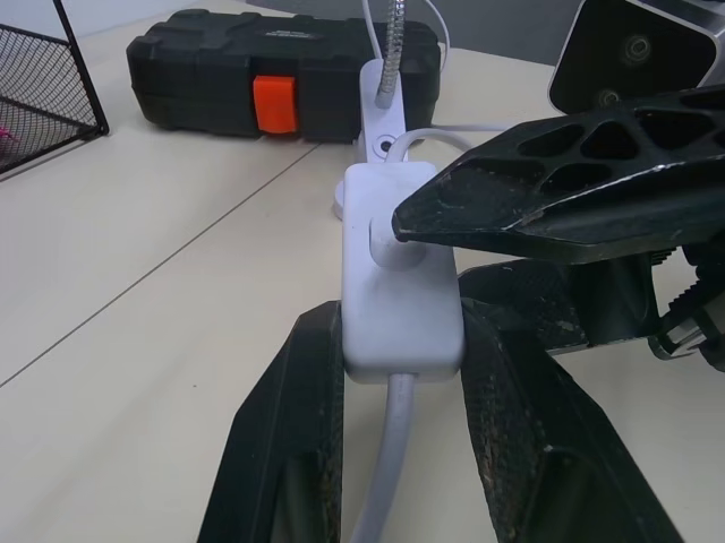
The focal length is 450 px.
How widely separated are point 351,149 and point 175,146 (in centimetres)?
14.5

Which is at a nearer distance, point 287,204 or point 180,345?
point 180,345

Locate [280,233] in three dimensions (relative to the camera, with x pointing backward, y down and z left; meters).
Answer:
(-0.281, -0.025, 0.052)

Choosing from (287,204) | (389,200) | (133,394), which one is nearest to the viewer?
(389,200)

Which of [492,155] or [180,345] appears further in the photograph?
[180,345]

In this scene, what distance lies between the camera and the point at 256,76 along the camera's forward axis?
34.1cm

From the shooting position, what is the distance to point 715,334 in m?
0.113

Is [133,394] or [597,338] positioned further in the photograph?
[133,394]

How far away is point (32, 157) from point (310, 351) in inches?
14.52

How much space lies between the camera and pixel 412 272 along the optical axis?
89 mm

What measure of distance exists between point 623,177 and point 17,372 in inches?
9.73

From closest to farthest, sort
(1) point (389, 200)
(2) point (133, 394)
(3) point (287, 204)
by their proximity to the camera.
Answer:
(1) point (389, 200), (2) point (133, 394), (3) point (287, 204)

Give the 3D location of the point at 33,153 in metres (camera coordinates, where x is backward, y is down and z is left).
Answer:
(-0.338, -0.093, 0.253)

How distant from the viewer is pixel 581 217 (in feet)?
0.227

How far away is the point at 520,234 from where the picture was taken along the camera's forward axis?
2.86 inches

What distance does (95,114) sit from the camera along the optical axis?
0.374 metres

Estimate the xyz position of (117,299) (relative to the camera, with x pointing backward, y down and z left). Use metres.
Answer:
(-0.234, 0.014, 0.130)

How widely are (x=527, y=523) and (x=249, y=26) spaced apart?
0.420m

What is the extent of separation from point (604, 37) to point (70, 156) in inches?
14.54

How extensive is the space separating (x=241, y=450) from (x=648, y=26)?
0.131 metres

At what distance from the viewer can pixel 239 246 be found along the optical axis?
0.884ft

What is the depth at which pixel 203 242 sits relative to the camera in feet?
0.890

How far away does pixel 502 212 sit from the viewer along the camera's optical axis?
7.5 centimetres
